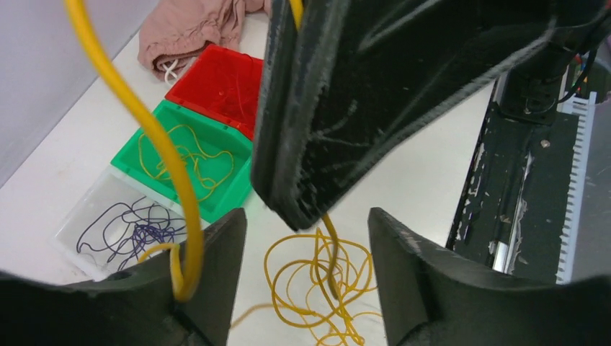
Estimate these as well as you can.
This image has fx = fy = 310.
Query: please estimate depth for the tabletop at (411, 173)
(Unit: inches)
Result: It's about 17.2 in away.
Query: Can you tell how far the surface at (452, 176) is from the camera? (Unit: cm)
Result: Close to 42.7 cm.
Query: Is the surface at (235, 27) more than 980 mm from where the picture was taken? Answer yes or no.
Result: no
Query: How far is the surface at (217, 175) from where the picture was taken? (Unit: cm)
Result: 47.8 cm or so.
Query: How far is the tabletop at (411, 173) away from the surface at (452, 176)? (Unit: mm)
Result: It comes to 56 mm.
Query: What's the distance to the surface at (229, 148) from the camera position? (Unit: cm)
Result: About 47.4 cm from the camera.
